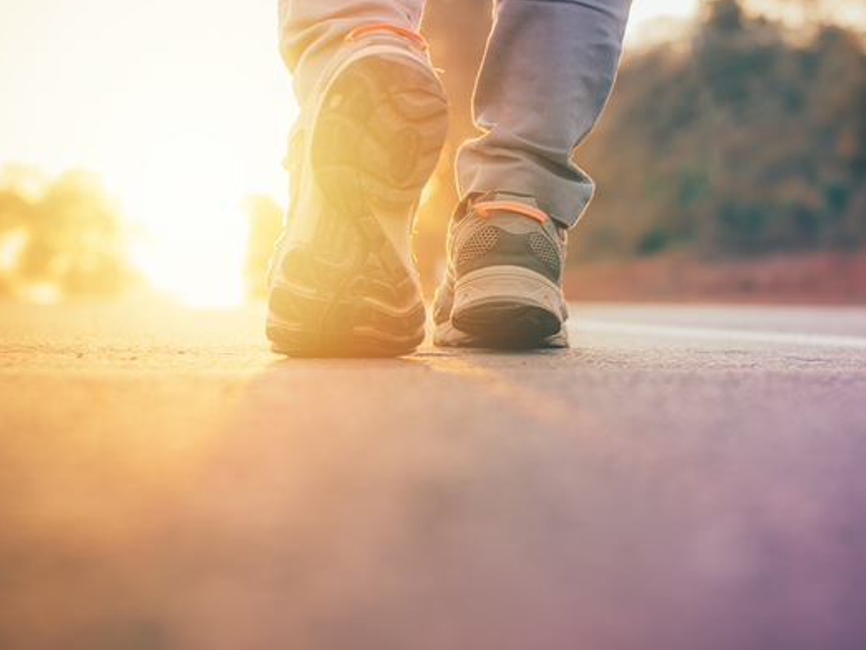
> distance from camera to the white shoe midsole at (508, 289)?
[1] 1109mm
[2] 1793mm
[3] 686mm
3
